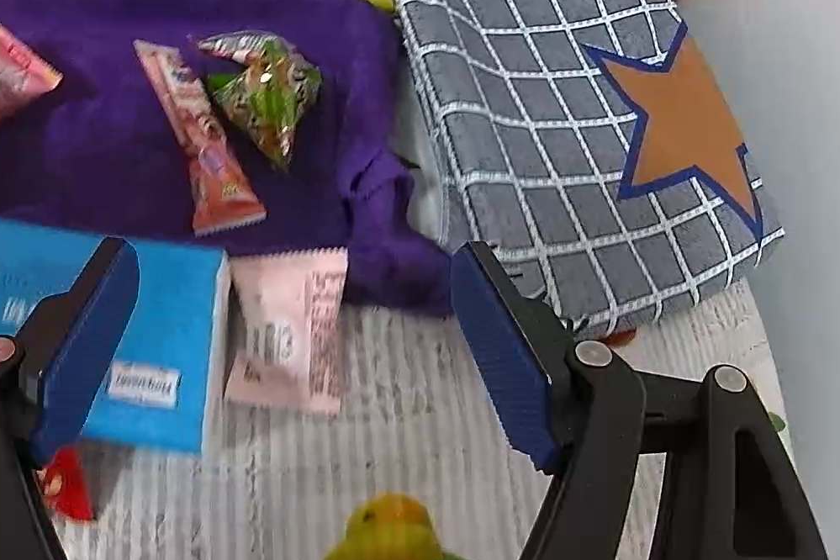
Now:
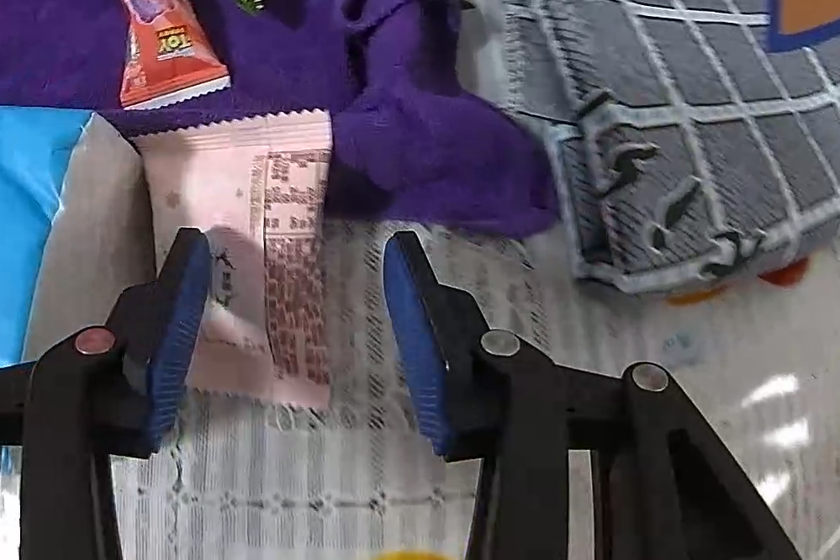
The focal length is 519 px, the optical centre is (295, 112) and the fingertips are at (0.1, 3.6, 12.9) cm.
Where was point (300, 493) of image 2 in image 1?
[326, 462]
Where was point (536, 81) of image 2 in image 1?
[458, 230]
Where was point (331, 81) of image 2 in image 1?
[334, 222]
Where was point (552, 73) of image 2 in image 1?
[466, 228]
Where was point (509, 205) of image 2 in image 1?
[438, 300]
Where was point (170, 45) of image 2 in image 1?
[228, 191]
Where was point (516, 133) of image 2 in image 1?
[446, 261]
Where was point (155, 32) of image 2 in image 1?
[219, 181]
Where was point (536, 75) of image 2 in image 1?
[457, 227]
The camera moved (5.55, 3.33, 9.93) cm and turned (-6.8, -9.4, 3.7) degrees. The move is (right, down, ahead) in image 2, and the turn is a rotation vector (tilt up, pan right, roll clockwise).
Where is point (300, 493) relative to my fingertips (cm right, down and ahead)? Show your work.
Same point in image 1: (326, 462)
Lens distortion: too large to triangulate
Depth by eye ≈ 10.7 cm
Right of the camera ≈ 0.1 cm
Down from the camera ≈ 9.8 cm
Offset = (right, down, depth) - fingertips = (0.1, 9.8, 10.7) - (0.1, 3.6, 12.9) = (0.0, 6.2, -2.2) cm
Between the fingers? no
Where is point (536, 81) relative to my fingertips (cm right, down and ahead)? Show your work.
Same point in image 1: (458, 230)
Lens distortion: too large to triangulate
Depth by eye ≈ 14.8 cm
Right of the camera ≈ 7.5 cm
Down from the camera ≈ -1.0 cm
Offset = (right, down, depth) - fingertips = (7.5, -1.0, 14.8) - (0.1, 3.6, 12.9) = (7.4, -4.6, 1.9) cm
Between the fingers? no
